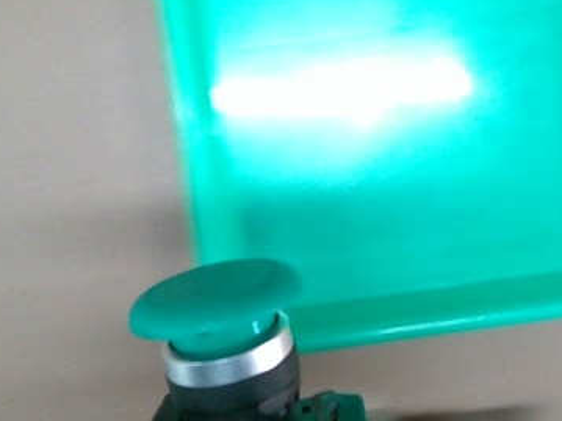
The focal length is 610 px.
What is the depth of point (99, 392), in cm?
35.4
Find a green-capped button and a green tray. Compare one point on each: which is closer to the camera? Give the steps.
Green-capped button: at (213, 310), depth ≈ 13.3 cm
Green tray: at (407, 32), depth ≈ 33.4 cm
Depths: 13.3 < 33.4
Closer: green-capped button
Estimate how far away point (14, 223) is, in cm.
34.2
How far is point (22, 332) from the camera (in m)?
0.35
